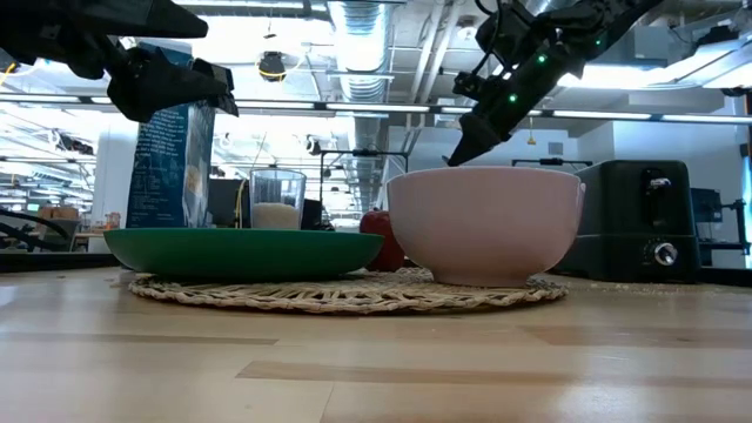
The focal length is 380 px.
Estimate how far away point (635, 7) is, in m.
0.46
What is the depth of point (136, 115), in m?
0.36
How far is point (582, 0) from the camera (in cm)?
47.9
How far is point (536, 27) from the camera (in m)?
0.51
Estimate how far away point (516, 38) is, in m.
0.52
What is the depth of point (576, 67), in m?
0.48
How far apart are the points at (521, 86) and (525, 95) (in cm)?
1.4
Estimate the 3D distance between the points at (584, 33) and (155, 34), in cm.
47.5
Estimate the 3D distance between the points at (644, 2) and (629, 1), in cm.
2.0
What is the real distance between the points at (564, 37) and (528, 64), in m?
0.05
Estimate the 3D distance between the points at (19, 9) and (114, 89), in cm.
8.5
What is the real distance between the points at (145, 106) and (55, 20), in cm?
8.6
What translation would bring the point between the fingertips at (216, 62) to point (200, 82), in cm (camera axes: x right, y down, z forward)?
-2.9, 0.5, 3.3
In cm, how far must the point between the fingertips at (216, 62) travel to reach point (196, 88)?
4.6
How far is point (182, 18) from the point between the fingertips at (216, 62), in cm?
4.8
